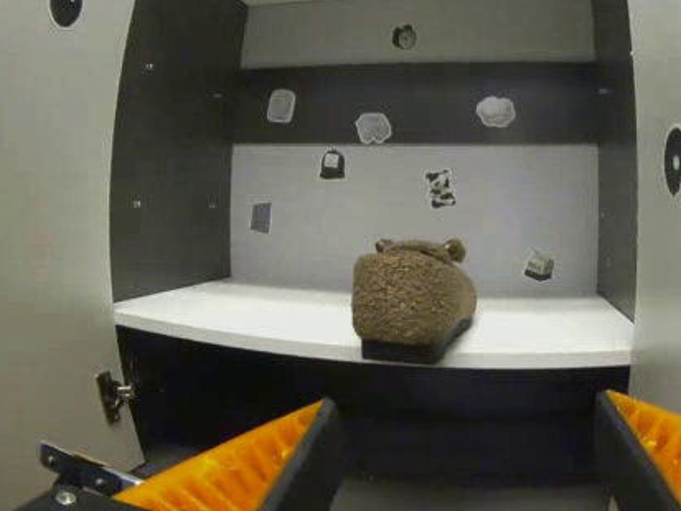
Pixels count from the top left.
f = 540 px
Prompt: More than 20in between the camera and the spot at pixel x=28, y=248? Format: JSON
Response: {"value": false}

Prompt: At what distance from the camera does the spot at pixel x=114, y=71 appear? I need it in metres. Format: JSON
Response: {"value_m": 0.438}

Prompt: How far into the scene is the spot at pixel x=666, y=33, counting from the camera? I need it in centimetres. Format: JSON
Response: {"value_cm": 24.7}

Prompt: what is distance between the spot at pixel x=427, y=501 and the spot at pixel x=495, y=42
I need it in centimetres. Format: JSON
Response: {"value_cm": 62.7}

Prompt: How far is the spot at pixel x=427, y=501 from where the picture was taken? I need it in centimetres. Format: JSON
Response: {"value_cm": 44.9}

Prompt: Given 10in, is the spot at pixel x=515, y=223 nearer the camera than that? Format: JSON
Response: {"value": false}

